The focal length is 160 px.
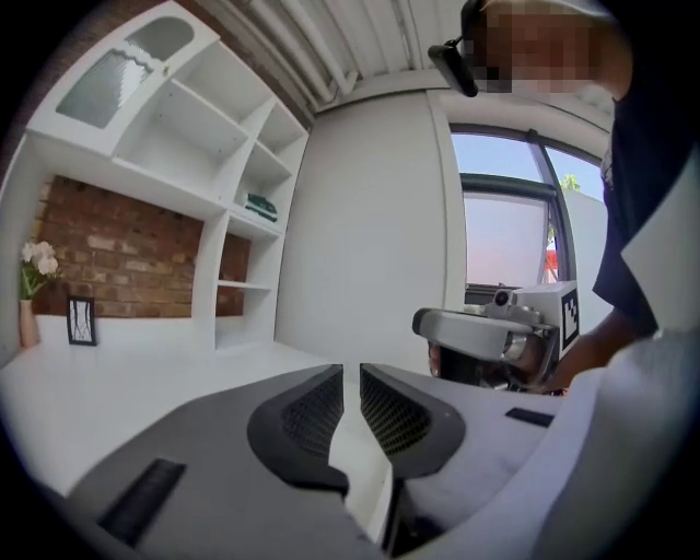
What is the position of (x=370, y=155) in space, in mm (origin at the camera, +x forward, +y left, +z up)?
(1028, -143, 885)

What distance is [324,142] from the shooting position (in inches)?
48.46

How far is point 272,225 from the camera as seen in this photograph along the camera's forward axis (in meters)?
0.70

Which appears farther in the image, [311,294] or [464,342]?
[311,294]

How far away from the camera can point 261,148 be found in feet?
1.87

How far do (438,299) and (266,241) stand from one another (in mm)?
917

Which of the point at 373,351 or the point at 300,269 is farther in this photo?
the point at 300,269

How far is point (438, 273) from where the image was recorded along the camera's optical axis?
77.9 cm

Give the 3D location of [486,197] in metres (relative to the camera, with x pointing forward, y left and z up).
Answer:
(1.022, -1.083, 0.648)

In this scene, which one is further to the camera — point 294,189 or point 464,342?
point 294,189

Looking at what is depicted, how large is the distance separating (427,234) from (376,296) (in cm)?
43.4

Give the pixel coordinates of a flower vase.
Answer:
[31, 290]

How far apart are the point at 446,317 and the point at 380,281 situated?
2.527 ft

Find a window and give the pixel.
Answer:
(503, 236)

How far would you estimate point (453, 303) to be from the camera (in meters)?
0.72

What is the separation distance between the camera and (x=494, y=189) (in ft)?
3.12

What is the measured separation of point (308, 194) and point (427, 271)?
3.358 ft

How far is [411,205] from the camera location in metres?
0.88

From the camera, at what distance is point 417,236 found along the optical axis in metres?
0.84
